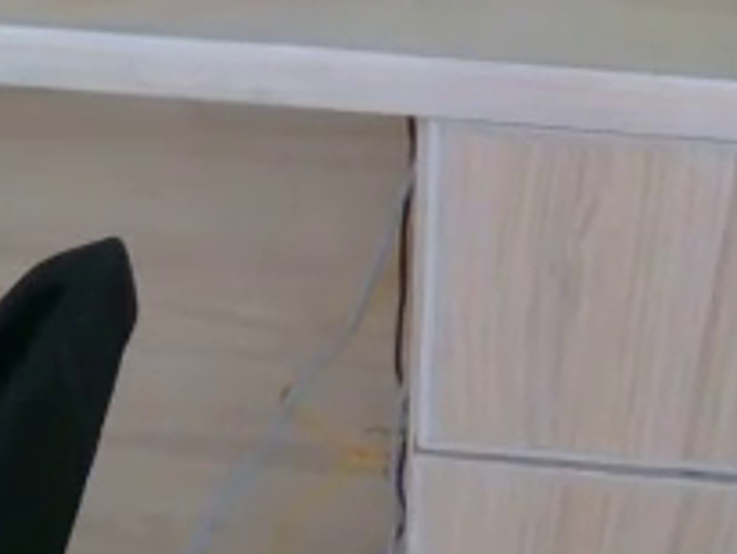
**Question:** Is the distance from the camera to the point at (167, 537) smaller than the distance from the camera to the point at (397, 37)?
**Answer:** Nope.

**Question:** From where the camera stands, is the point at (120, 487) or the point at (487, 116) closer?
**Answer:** point at (487, 116)

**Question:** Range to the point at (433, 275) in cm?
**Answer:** 37

